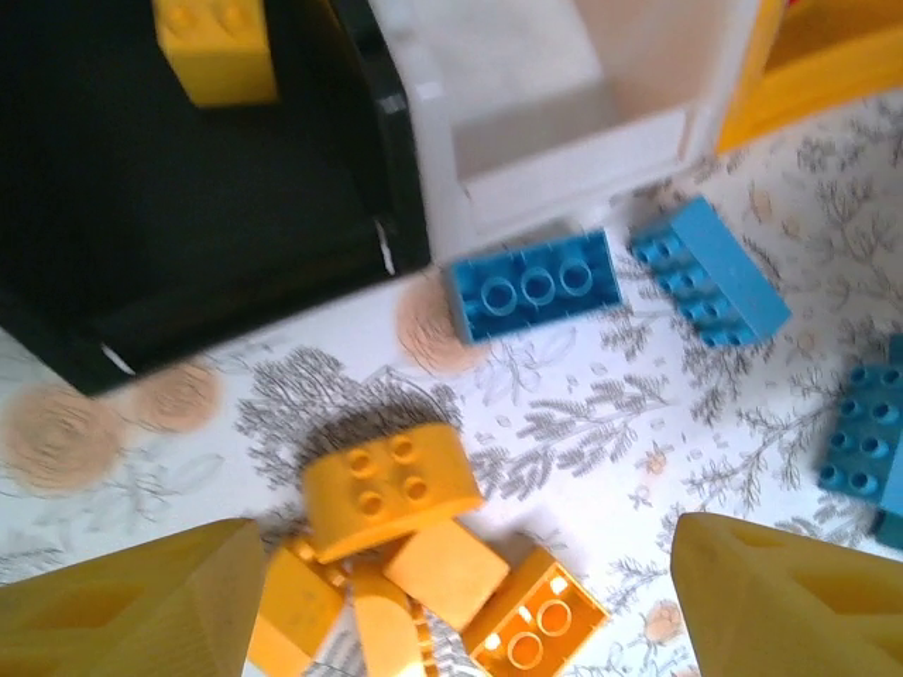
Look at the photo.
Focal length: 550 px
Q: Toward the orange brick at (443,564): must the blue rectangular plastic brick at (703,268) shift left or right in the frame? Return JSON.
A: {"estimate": "left"}
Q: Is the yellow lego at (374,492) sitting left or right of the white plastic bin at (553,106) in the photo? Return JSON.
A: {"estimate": "left"}
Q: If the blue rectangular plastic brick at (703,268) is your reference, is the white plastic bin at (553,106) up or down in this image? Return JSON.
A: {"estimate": "up"}
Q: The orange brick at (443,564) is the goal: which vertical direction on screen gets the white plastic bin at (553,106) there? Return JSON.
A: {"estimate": "down"}
